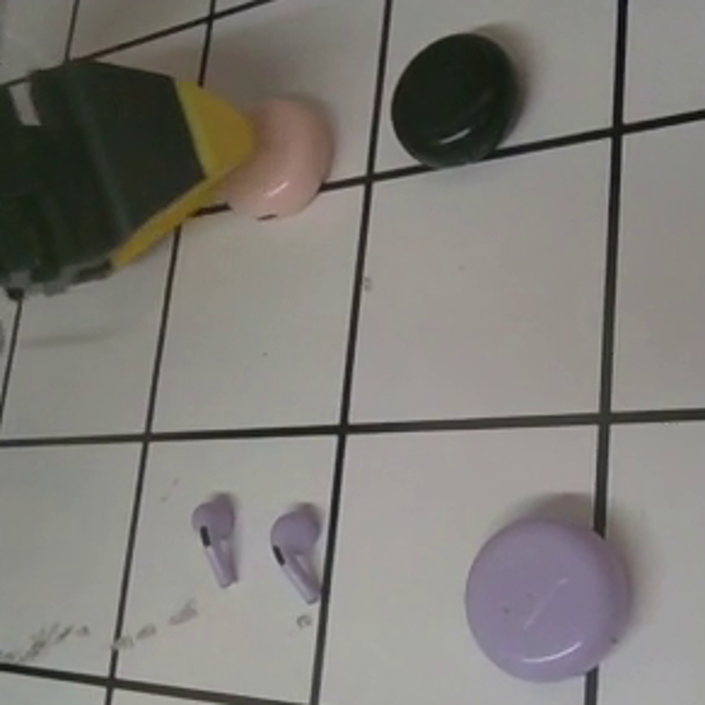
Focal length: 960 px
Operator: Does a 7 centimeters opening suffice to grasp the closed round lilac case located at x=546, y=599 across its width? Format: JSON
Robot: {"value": true}
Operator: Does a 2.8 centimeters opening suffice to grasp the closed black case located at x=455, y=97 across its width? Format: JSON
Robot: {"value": false}
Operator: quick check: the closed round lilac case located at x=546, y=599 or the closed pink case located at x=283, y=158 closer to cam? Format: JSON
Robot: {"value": "closed round lilac case"}
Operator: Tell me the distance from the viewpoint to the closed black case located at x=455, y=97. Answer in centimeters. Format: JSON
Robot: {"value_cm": 33.4}
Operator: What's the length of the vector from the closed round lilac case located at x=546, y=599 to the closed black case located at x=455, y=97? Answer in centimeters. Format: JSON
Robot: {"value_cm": 17.7}
